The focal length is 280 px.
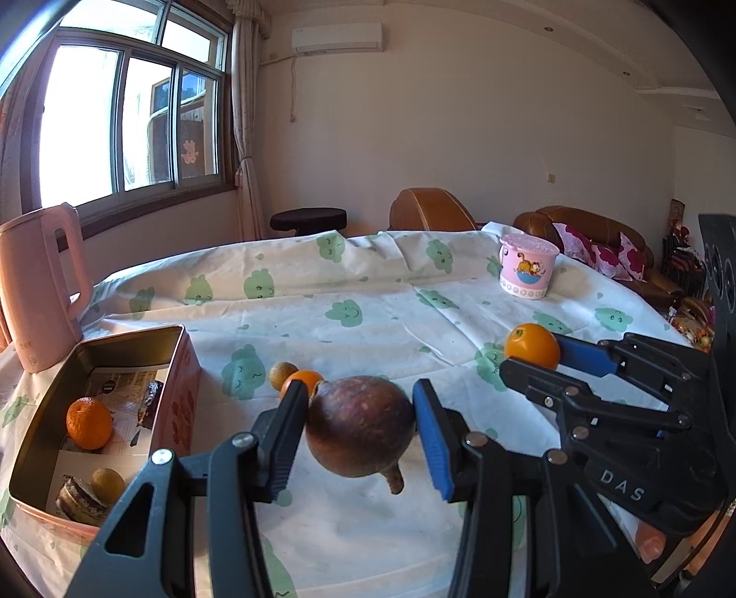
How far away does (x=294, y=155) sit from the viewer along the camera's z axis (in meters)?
2.166

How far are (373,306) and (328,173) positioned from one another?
2.271 meters

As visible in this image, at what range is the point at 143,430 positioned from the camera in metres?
0.164

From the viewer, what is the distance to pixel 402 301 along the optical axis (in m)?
0.368

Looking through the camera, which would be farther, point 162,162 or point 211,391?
point 162,162

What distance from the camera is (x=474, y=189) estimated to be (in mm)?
2231

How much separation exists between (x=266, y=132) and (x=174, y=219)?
1.318 metres

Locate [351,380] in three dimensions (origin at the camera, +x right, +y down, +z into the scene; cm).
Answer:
(-0.4, 2.8, 11.9)

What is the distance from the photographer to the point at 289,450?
8.3cm

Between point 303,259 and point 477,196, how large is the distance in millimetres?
2411

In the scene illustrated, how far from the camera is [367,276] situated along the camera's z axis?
405 millimetres

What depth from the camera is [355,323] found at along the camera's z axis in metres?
0.321

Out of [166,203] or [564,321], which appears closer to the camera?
[564,321]

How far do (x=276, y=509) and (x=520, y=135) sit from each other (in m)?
2.965

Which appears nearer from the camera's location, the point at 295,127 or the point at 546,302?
the point at 546,302

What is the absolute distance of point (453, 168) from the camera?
2158 mm

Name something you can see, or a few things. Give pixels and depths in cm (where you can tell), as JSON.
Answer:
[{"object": "open tin box", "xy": [26, 441]}, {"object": "mandarin", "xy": [89, 424]}, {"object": "pink kettle", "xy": [39, 286]}, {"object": "pink cartoon cup", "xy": [527, 267], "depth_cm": 36.4}, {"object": "tabletop", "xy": [368, 303], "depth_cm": 36.7}, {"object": "small brownish-green fruit", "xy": [106, 484]}]

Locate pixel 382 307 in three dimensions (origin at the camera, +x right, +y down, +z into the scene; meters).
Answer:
(0.028, -0.009, 0.355)
